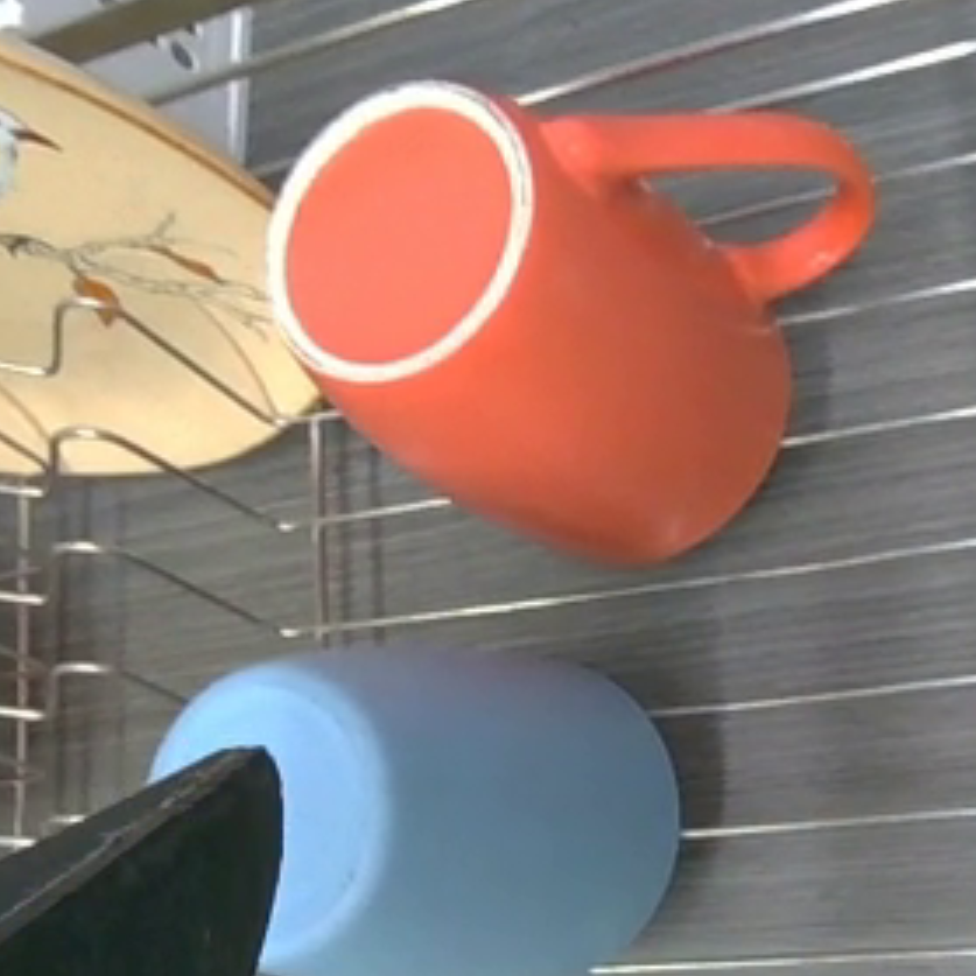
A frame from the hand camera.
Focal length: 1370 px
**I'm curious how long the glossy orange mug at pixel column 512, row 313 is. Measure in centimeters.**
11.6 centimeters

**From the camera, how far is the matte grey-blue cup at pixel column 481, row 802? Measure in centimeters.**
24.4 centimeters

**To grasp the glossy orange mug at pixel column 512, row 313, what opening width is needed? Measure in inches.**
3.1 inches

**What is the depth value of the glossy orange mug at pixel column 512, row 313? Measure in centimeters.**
23.4 centimeters

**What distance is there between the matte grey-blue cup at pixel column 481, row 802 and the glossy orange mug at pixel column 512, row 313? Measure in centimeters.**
8.6 centimeters

